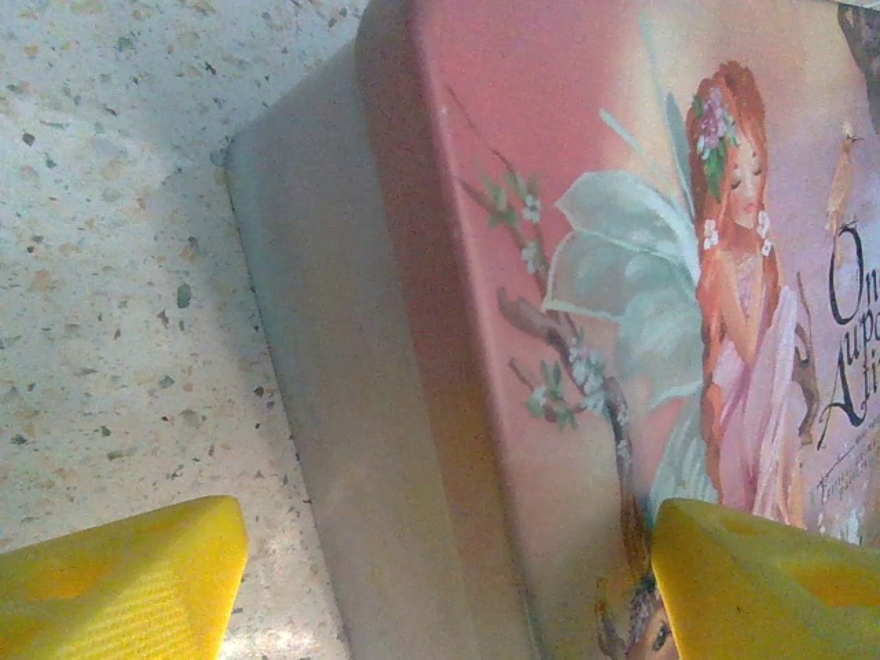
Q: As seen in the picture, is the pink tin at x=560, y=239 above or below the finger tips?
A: Above.
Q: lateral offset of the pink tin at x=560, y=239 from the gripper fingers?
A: Right by 1.5 cm.
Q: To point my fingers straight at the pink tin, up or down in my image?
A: Up.
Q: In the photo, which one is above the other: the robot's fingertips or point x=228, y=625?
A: The robot's fingertips.
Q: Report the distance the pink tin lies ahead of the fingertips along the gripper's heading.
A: 0.5 cm.
